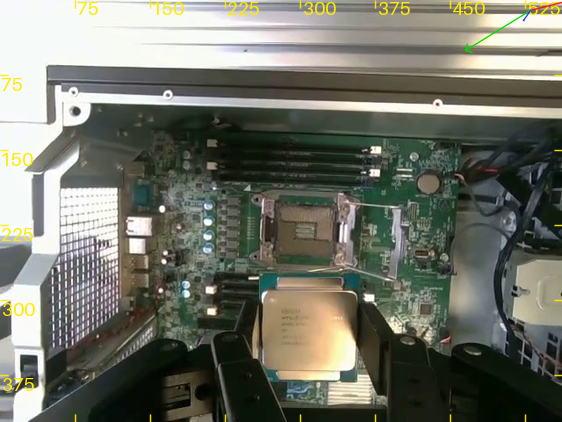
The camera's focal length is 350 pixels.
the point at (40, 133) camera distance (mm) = 185
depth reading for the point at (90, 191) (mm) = 257
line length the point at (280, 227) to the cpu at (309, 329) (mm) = 198
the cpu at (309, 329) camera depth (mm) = 138
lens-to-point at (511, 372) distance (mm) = 88
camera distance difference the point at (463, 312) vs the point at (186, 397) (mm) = 251
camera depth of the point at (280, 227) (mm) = 333
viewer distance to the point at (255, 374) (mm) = 84
